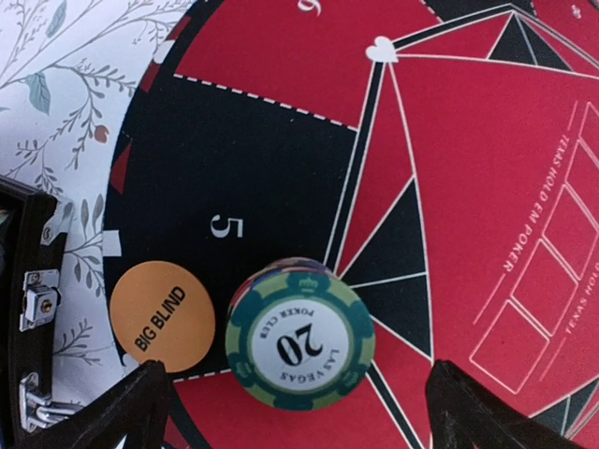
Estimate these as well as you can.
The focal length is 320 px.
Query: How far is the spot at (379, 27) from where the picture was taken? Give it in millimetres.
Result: 136
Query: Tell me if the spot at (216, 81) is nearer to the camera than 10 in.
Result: yes
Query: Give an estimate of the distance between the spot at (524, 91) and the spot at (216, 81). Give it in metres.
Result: 0.164
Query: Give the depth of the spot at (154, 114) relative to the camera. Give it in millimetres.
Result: 129
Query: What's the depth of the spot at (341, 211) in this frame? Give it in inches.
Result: 5.1
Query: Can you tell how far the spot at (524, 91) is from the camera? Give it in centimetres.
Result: 13.7
